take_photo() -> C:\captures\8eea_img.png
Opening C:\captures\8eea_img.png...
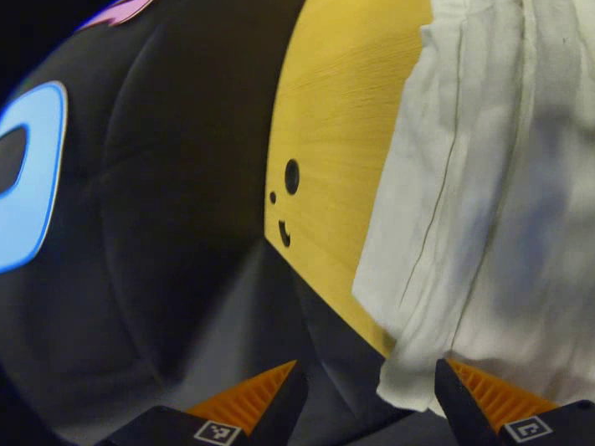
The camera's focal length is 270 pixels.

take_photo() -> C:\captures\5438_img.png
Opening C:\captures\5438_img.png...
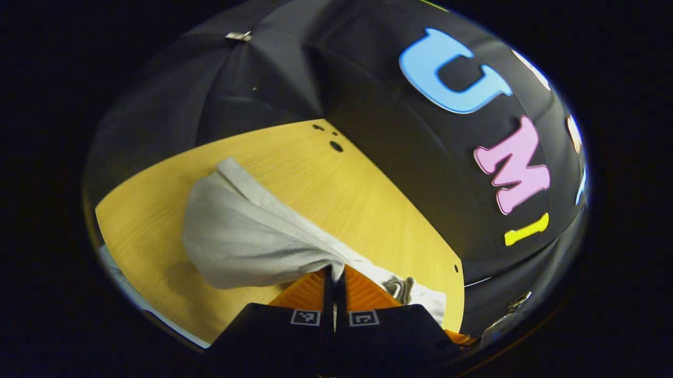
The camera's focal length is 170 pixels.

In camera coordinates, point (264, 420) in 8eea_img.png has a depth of 0.08 m.
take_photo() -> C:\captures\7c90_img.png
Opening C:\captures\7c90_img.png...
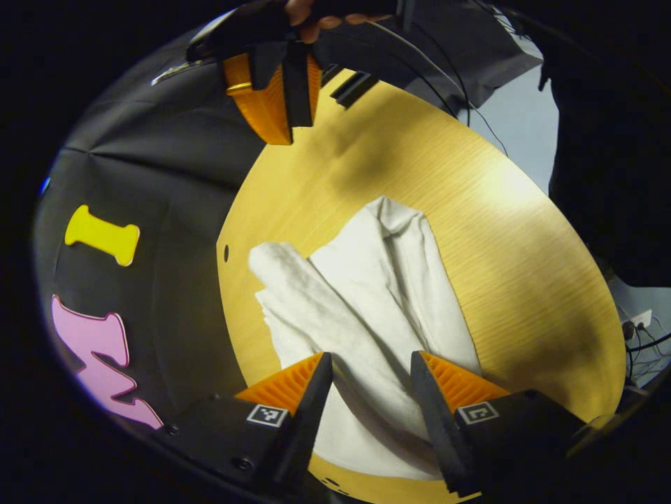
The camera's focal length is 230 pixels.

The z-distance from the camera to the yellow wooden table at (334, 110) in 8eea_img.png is 0.28 m.
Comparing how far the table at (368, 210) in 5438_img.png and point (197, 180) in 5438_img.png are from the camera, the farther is the table at (368, 210) in 5438_img.png.
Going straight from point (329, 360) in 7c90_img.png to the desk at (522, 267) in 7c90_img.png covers 0.14 m.
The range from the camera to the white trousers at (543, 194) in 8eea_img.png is 0.08 m.
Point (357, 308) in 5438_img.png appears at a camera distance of 0.07 m.
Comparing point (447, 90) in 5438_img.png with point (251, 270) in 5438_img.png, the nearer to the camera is point (251, 270) in 5438_img.png.
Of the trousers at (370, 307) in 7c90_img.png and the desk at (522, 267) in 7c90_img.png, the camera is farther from the trousers.
